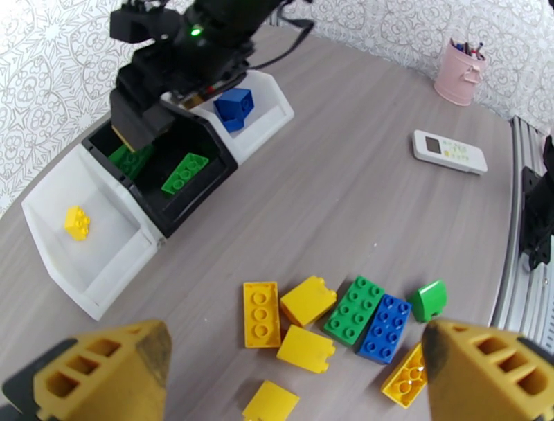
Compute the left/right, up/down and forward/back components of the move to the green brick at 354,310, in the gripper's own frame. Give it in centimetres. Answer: 5.8 to the right / 11.8 down / 11.6 forward
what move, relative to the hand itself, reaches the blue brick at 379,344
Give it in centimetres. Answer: 7.9 to the right / 13.3 down / 8.4 forward
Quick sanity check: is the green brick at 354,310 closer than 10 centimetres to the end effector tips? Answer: no
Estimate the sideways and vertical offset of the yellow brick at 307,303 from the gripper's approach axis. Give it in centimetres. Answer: 1.4 to the right / 10.4 down
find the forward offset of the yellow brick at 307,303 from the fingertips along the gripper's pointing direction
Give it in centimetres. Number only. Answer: 11.5
